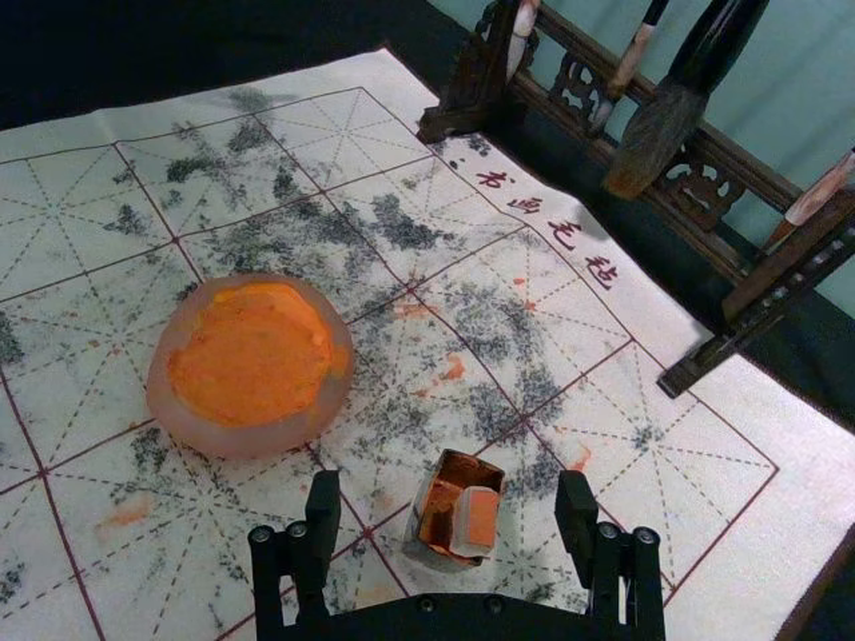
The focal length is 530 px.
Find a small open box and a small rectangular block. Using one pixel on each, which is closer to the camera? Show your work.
Small open box: at (425, 500), depth: about 20.5 cm
Small rectangular block: at (474, 524), depth: about 17.0 cm
Compare the depths: 17.0 < 20.5
Answer: small rectangular block
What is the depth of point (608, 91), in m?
0.304
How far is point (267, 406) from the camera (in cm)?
23.7
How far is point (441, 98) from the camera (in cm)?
39.0
